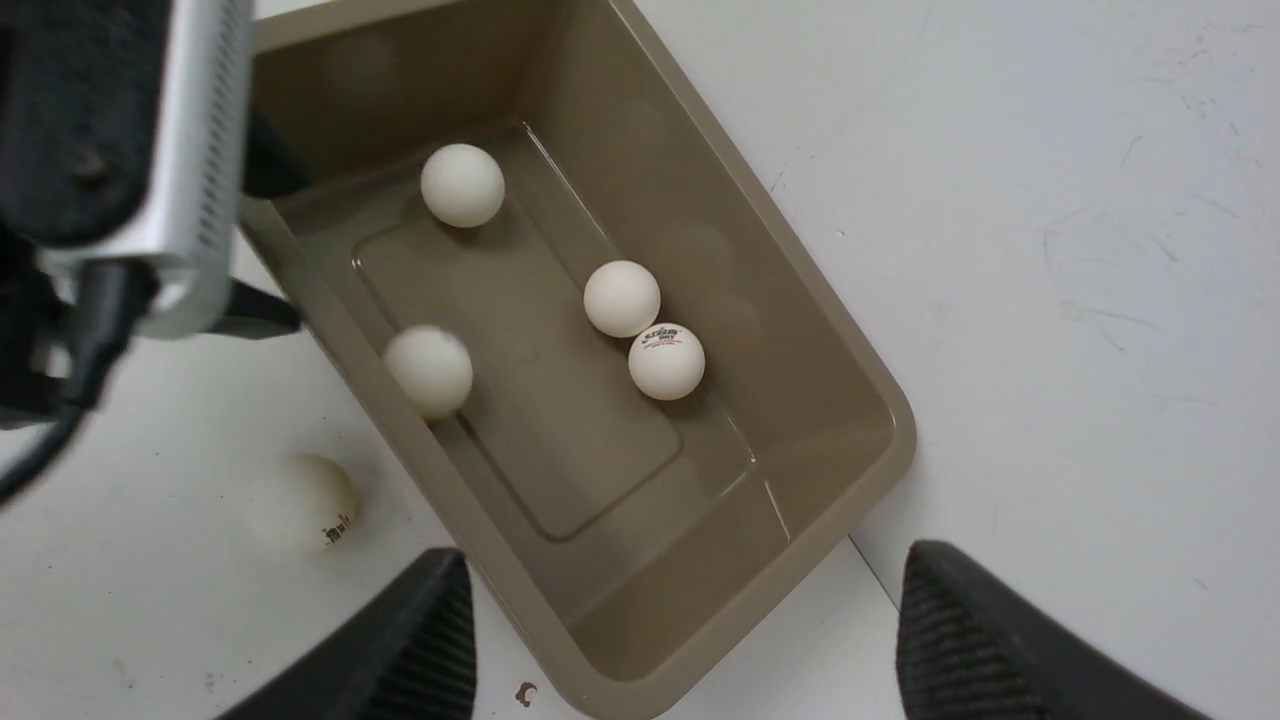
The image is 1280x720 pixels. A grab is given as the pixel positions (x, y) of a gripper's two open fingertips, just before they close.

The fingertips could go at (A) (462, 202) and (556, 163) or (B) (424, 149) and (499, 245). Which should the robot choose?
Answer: B

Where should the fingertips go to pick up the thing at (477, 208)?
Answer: [[388, 196], [513, 216]]

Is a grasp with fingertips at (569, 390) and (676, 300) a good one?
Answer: No

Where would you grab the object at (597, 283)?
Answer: [[581, 273], [677, 412]]

